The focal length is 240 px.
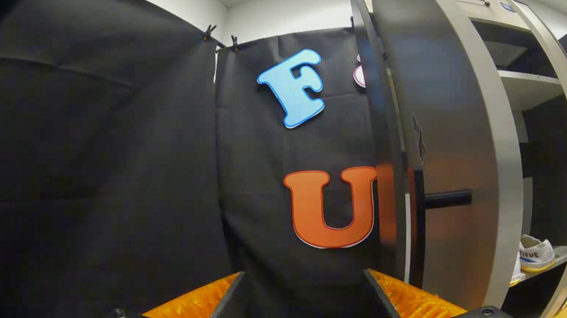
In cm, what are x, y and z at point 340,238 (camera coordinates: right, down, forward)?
(22.2, 36.0, 87.2)

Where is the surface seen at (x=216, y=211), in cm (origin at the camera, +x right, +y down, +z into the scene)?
(-27.9, 23.9, 92.9)

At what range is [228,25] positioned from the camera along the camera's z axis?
2087mm

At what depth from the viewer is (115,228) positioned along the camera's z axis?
1.827 ft

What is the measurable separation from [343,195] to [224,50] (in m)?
0.998

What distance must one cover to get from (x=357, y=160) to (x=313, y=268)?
0.542 meters

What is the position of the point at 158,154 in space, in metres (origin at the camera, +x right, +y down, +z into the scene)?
(-0.437, -0.025, 0.748)

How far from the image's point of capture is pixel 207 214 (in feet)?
2.898

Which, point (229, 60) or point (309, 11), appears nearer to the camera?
point (229, 60)

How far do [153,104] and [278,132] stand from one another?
1.713 feet

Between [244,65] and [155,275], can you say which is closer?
[155,275]

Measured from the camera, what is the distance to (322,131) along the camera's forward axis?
0.944m

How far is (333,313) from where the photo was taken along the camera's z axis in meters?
0.834

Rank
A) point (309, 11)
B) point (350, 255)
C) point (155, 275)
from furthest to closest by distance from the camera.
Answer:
point (309, 11), point (350, 255), point (155, 275)

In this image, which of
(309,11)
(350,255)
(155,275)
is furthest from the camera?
(309,11)

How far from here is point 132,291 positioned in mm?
518

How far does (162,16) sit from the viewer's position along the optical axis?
734 millimetres

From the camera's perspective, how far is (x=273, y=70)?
1025 millimetres

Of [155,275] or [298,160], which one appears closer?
[155,275]

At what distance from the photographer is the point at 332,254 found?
2.846 ft

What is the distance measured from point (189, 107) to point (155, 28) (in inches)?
16.97

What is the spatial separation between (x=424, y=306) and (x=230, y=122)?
3.468ft

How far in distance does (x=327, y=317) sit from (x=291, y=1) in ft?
9.449
